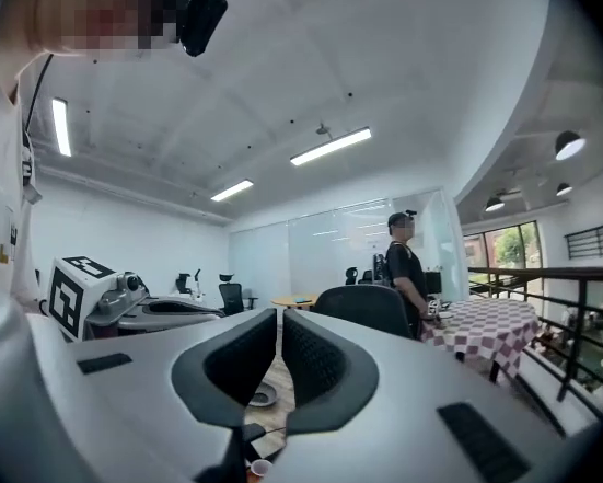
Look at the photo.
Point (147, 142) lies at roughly 2.25m from the camera.
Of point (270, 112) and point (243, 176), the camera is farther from point (243, 176).
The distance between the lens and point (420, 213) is 2.78m.
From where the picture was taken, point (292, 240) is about 3.85m away.
